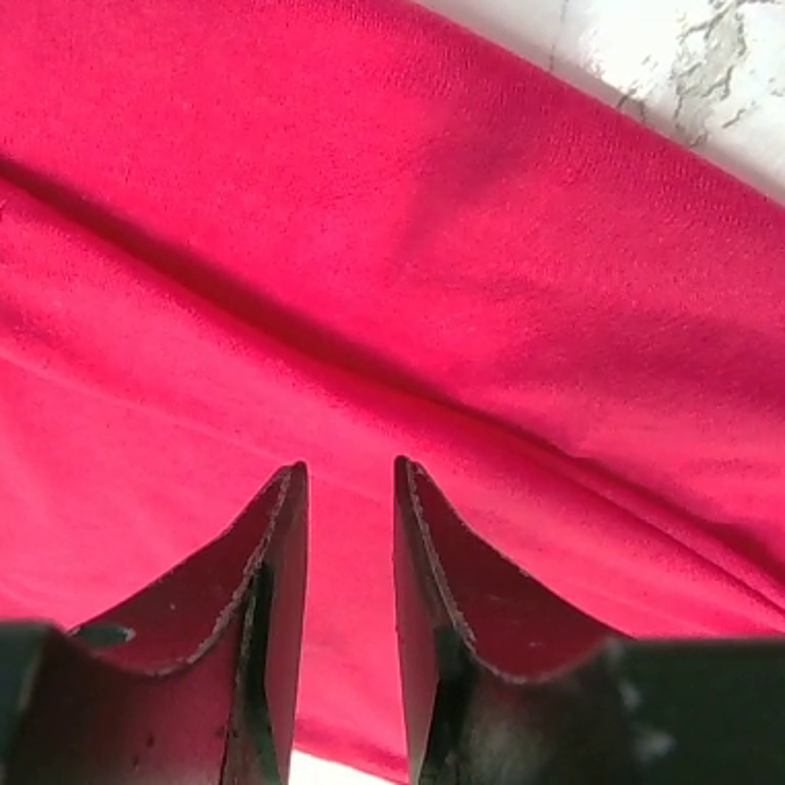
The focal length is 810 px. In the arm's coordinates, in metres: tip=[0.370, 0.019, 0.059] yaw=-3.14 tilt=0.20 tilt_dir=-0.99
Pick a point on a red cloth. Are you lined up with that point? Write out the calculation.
Red cloth: pixel (200, 219)
Where the gripper would land: (370, 335)
Offset right in the image ≈ -0.035 m
Offset up in the image ≈ 0.029 m
Image right, in the arm's axes = (cos(yaw), sin(yaw)) = (cos(-3.14), sin(-3.14)) = (-1.000, -0.002)
Image up, in the arm's axes = (-sin(yaw), cos(yaw)) = (0.002, -1.000)
Move = offset right × image right + offset up × image up = -0.035 × (-1.000, -0.002) + 0.029 × (0.002, -1.000) = (0.035, -0.029) m
Target = tip + move = (0.370, 0.019) + (0.035, -0.029) = (0.405, -0.010) m
Distance to move = √(0.035² + (-0.029)²) = 0.045 m
Lined up (within 0.02 m)? 0.045 ≥ 0.02, so no
